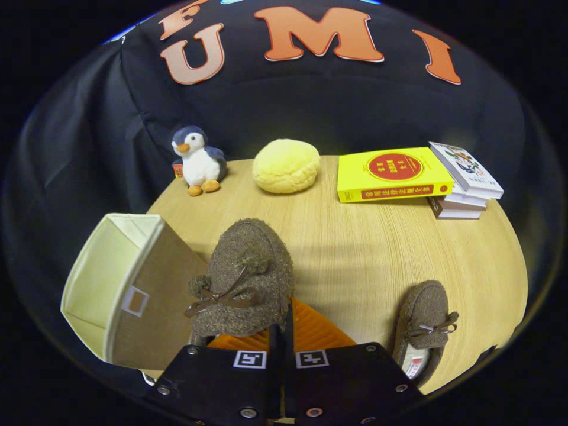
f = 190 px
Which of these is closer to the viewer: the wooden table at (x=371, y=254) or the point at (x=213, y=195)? The wooden table at (x=371, y=254).
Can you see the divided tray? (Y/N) N.
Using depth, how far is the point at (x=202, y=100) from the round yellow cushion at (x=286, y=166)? 22.7 inches.
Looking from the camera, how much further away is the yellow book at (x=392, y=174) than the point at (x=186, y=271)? 4.7 inches.
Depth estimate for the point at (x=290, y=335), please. 3.3 inches.
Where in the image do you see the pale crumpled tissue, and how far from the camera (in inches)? Pale crumpled tissue not visible.
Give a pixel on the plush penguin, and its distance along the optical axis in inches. (x=197, y=160), 20.1 inches
